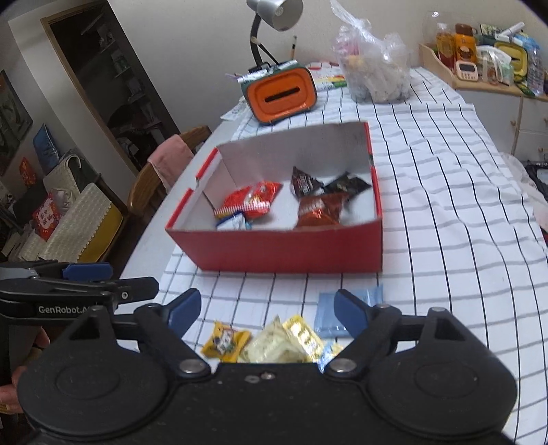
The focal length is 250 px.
> Looking at this photo, would you say the loose packets @ [271, 346] is nearer to the camera than the grey lamp @ [274, 13]? Yes or no?
yes
> distance from camera to the spot at [61, 236]? Round it.
The camera sees the spot at [61, 236] at a depth of 133 cm.
> What distance is there between the loose packets @ [271, 346] and the grey lamp @ [274, 13]? Round it.
Taking depth into account, the loose packets @ [271, 346] and the grey lamp @ [274, 13] are 79 cm apart.
> Is the spot at [76, 196] farther from the camera than the spot at [282, 29]? Yes or no?
yes
> Depth of the spot at [92, 61] from the viewer? Round it.
Looking through the camera, the spot at [92, 61] is about 212 cm away.
> I want to know how far the spot at [309, 27] is from the spot at [282, 29]. Round it.
Between the spot at [309, 27] and the spot at [282, 29], the distance is 27 cm.
> Could you estimate how far the spot at [309, 27] is from the camera? Round it.
The camera is separated from the spot at [309, 27] by 75 cm.
